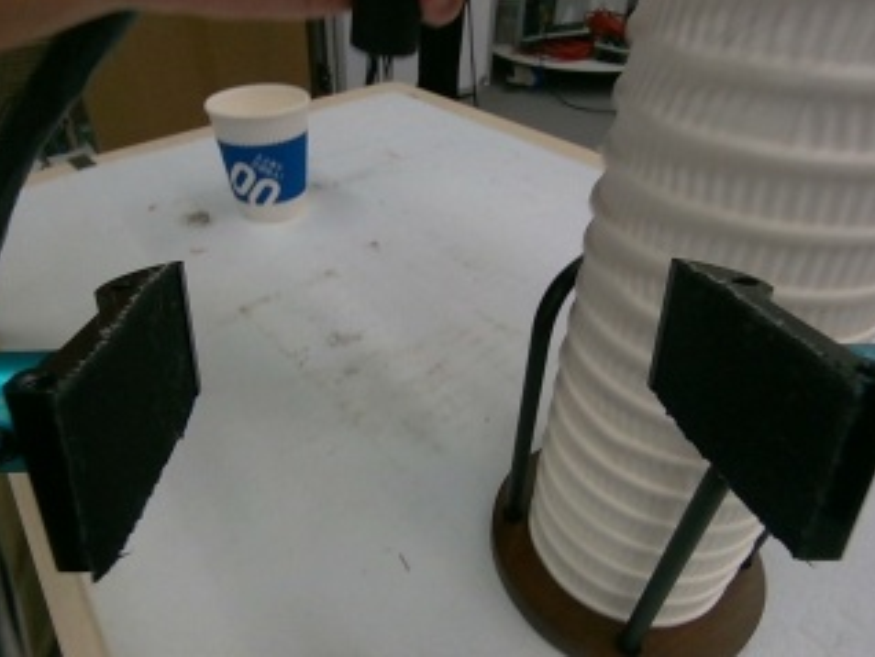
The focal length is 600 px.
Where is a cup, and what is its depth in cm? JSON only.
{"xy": [265, 158], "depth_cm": 45.8}
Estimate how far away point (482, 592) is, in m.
0.242
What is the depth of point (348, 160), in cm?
59.4
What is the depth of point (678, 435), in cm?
16.1
